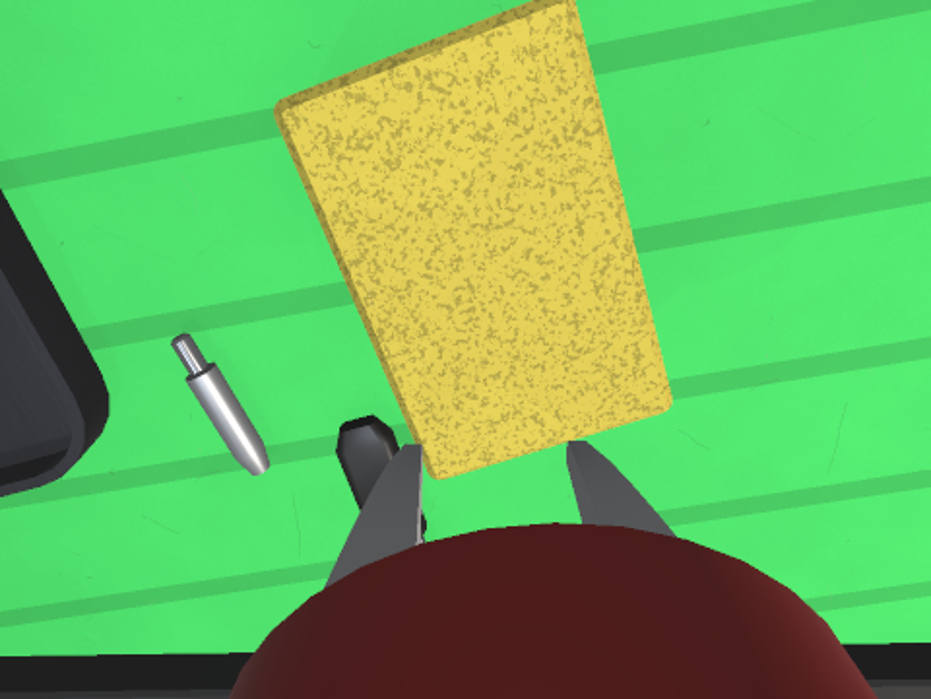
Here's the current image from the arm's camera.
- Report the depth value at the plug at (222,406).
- 181 mm.
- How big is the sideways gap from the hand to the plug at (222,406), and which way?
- 70 mm to the left.
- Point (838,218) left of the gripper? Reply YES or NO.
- NO.
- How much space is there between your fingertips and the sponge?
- 44 mm.
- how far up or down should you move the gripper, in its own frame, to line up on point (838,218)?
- 38 mm up.
